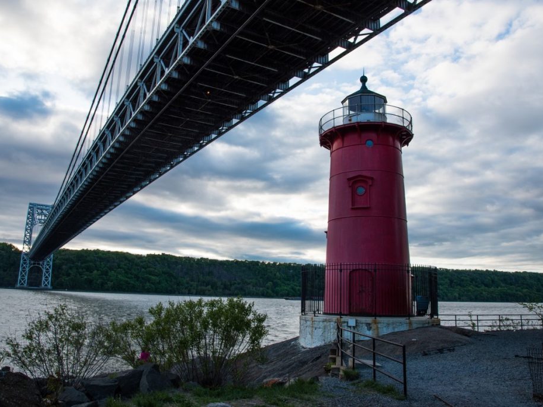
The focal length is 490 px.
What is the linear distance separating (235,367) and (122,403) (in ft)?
11.4

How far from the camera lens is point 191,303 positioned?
35.3 ft

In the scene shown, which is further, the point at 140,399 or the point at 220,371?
the point at 220,371

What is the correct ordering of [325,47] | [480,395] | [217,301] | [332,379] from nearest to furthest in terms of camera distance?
[480,395] → [332,379] → [217,301] → [325,47]

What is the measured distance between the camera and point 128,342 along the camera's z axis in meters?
12.2

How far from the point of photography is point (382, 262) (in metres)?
15.1

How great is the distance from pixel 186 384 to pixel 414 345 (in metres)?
5.79

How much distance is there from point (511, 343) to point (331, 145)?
8152 mm

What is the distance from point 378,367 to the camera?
9869 millimetres

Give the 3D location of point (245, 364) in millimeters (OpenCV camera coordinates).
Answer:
(-570, 3512, 10705)

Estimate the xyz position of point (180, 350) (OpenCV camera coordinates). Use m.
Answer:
(-1.95, 3.15, 10.57)

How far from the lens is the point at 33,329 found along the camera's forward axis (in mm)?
11149

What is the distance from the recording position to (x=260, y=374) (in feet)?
47.8

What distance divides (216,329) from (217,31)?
7.73 meters

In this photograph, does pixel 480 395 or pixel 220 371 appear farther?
pixel 220 371

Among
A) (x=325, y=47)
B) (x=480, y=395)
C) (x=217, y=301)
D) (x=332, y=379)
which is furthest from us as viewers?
(x=325, y=47)

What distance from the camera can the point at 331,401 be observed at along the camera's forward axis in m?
7.41

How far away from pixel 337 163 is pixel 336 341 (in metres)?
5.92

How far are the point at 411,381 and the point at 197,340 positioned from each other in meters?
4.35

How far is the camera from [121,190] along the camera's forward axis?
34.1m

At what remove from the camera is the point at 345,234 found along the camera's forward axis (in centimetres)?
1561

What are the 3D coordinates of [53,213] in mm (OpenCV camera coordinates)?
(-21794, 1012, 48972)

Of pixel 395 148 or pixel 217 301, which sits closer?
pixel 217 301
